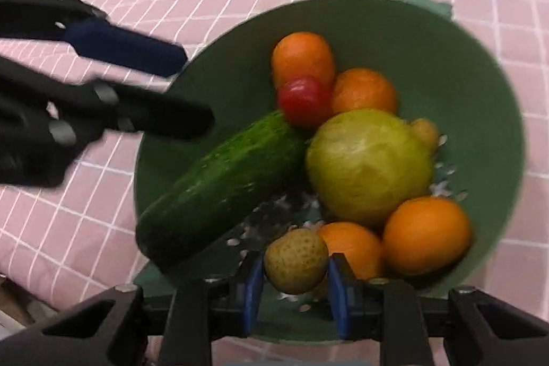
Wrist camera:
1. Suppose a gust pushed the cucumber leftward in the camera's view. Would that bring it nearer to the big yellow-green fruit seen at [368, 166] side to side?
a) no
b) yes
a
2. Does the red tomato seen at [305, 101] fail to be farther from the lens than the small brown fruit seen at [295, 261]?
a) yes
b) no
b
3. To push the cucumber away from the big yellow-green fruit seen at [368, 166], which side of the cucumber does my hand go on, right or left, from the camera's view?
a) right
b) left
a
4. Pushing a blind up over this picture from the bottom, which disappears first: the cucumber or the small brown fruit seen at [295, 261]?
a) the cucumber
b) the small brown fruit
b
